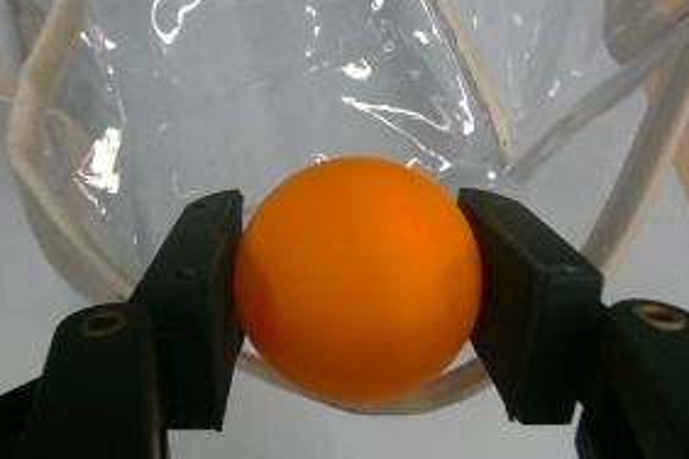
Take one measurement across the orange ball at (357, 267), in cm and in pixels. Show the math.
Real size ≈ 4.3 cm
Edge pixels: (357, 159), (357, 404)
Size in pixels = 404 − 159 = 245 px
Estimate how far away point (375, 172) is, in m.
0.10
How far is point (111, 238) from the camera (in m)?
0.31
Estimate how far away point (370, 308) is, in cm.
8.3
